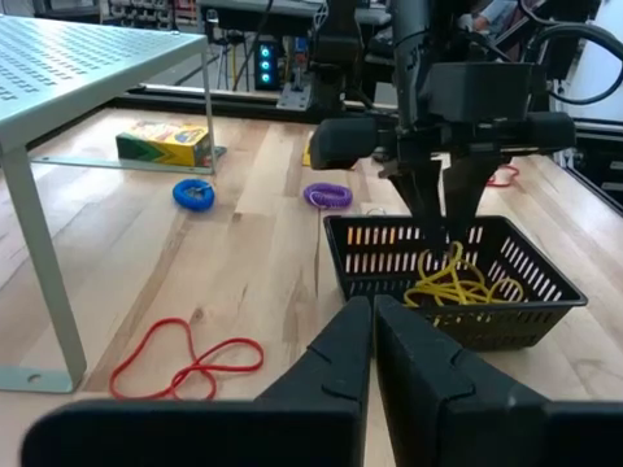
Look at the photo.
Order pixel <462, 318> and pixel <326, 195> by distance to the camera: which is closest? pixel <462, 318>
Would pixel <373, 26> be more than 460 millimeters from the camera in this shot? Yes.
Work out how far pixel <334, 393> is from the camera's viewpoint. (Unit: mm) Just the number. 58
If I'm looking through this camera, how far away is pixel <125, 323>, in mm? Just the number. 294
